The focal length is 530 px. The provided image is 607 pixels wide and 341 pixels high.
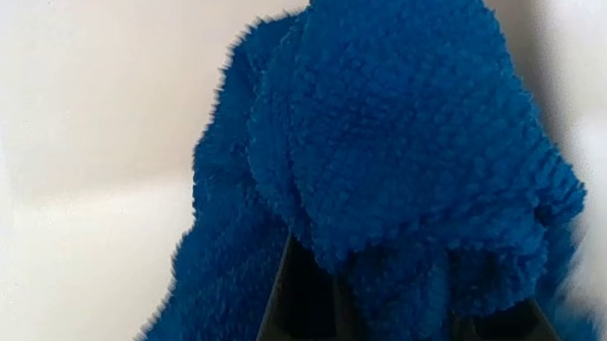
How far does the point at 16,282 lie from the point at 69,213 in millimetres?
26

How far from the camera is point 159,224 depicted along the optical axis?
6.40 inches

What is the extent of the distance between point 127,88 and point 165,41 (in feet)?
0.062

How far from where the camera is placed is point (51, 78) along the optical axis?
171mm

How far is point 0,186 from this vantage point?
0.550 feet

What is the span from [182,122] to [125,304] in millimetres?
58

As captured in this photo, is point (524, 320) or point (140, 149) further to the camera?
point (140, 149)

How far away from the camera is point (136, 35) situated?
0.561ft

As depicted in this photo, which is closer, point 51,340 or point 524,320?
point 524,320

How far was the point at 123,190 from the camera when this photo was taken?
0.541ft

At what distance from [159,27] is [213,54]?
19 mm

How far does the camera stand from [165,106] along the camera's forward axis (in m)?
0.167

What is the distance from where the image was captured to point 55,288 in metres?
0.162

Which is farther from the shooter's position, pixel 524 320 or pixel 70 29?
pixel 70 29

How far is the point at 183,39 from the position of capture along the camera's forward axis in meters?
0.170

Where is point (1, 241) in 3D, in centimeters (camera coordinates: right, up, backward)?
(-9.2, -2.2, -16.5)

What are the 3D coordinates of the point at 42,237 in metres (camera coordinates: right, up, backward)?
(-0.079, -0.021, -0.165)
